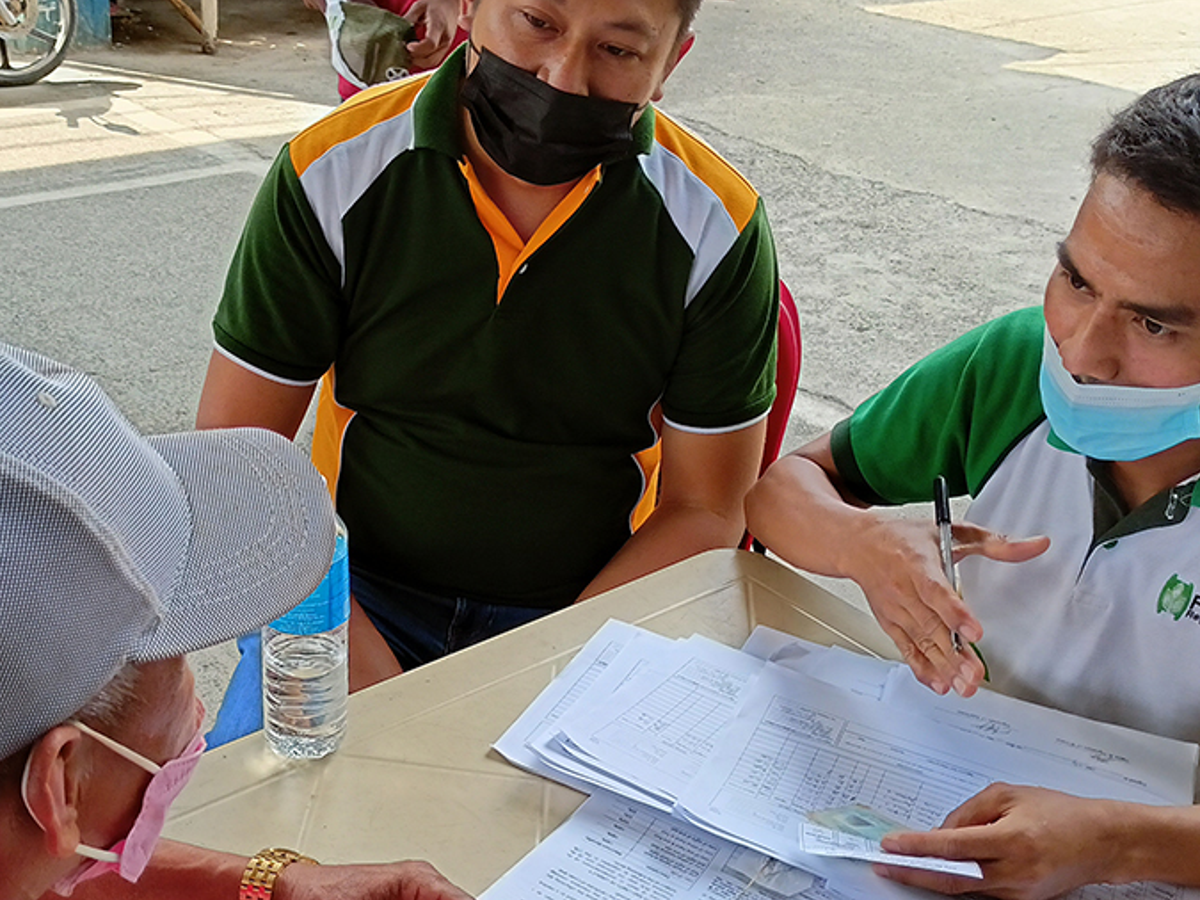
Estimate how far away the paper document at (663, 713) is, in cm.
145.9
